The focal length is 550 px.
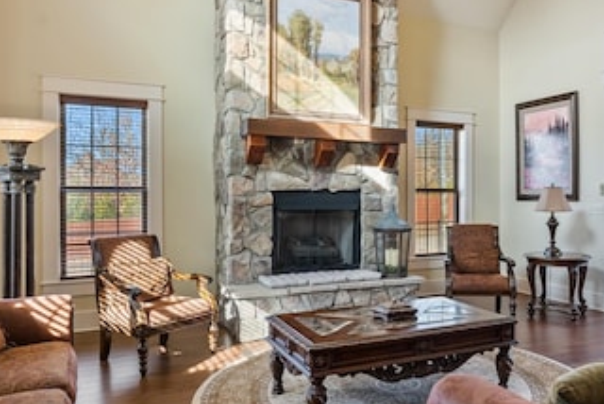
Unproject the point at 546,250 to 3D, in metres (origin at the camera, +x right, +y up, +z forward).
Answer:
(2.64, -0.52, 5.61)

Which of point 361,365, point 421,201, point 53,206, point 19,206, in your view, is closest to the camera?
point 361,365

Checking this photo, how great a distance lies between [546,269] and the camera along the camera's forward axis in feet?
19.4

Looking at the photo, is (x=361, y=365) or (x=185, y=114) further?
(x=185, y=114)

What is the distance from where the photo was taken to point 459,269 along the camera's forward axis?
563 cm

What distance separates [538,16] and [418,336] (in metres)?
4.85

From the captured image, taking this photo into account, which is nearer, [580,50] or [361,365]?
[361,365]

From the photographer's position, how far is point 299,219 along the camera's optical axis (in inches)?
218

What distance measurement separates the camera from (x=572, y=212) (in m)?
5.72

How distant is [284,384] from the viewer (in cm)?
364

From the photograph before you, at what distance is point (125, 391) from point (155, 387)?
0.18m

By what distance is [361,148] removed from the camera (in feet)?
18.5

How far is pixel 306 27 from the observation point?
212 inches

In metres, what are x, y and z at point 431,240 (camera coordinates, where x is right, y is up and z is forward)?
(1.61, -0.47, 6.60)

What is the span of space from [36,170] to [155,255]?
110 centimetres

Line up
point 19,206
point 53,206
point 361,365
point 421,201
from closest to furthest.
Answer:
1. point 361,365
2. point 19,206
3. point 53,206
4. point 421,201

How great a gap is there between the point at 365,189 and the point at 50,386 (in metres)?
3.64

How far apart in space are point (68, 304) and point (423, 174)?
435 cm

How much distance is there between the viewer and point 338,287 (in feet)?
16.6

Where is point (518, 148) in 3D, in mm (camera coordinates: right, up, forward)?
(2690, 666, 6498)

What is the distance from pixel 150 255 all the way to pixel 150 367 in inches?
39.3

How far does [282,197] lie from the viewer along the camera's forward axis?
17.7 feet
